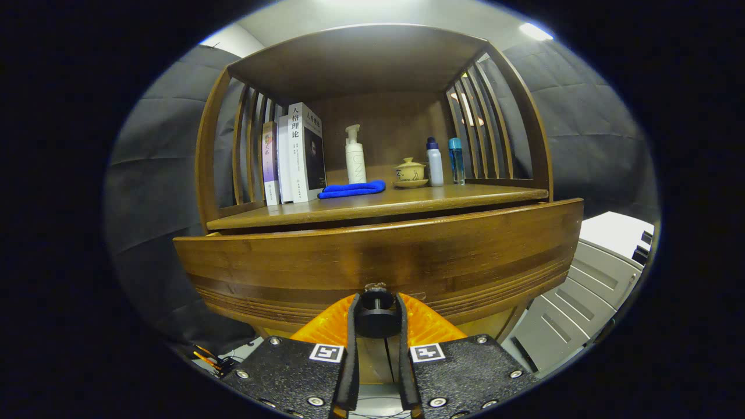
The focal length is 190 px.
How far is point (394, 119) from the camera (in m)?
0.500
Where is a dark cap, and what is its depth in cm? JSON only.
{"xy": [432, 144], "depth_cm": 41.4}
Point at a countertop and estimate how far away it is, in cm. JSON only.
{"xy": [407, 203], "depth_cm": 20.7}
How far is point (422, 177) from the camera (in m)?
0.430
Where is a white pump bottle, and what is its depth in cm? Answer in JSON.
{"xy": [355, 158], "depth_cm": 42.9}
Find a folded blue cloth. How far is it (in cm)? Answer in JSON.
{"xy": [352, 189], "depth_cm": 40.0}
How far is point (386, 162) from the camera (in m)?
0.533
